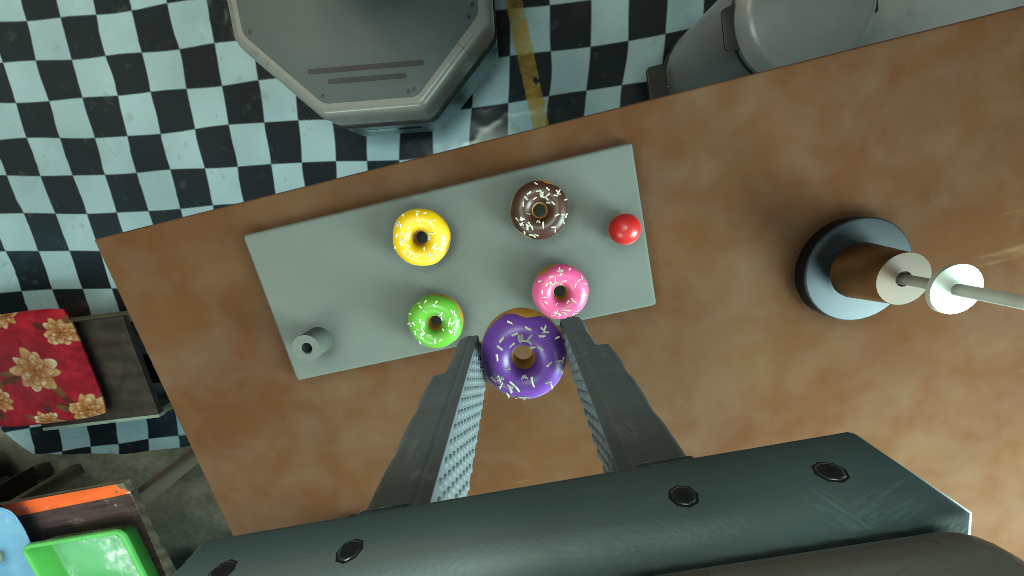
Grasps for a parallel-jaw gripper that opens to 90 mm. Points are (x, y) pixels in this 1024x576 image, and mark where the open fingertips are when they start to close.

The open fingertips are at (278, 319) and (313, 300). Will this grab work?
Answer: No

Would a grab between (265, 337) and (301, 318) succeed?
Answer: No

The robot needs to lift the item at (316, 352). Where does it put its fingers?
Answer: [[300, 320], [332, 360]]

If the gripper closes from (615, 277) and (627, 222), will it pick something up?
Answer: No

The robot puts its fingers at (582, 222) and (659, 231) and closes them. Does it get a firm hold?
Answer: Yes

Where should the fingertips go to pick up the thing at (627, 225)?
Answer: [[612, 255], [628, 199]]

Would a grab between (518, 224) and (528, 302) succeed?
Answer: No

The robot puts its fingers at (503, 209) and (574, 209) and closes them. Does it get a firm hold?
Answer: Yes

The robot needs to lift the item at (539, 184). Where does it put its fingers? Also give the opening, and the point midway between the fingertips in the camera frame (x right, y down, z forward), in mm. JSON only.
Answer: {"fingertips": [[528, 249], [550, 169]], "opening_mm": 67, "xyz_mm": [22, -64, 311]}

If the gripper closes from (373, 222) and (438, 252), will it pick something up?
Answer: No

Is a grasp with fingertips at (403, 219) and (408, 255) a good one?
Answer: No

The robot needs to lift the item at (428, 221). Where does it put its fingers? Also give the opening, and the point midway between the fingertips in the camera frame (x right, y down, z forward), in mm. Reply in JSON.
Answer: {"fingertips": [[410, 196], [439, 273]], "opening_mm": 68, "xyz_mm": [-73, -44, 317]}

